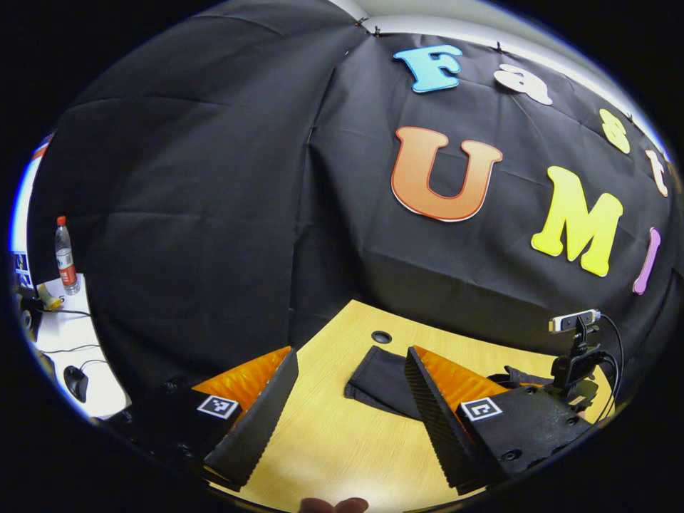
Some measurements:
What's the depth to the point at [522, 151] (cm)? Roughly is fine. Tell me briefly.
In camera coordinates, the point at [522, 151] has a depth of 43 cm.

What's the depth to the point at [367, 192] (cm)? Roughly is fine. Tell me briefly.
In camera coordinates, the point at [367, 192] has a depth of 64 cm.

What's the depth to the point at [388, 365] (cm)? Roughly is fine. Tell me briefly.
In camera coordinates, the point at [388, 365] has a depth of 40 cm.

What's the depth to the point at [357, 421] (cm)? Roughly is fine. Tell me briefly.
In camera coordinates, the point at [357, 421] has a depth of 26 cm.

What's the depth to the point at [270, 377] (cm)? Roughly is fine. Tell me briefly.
In camera coordinates, the point at [270, 377] has a depth of 10 cm.

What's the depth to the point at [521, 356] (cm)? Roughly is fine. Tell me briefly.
In camera coordinates, the point at [521, 356] has a depth of 46 cm.

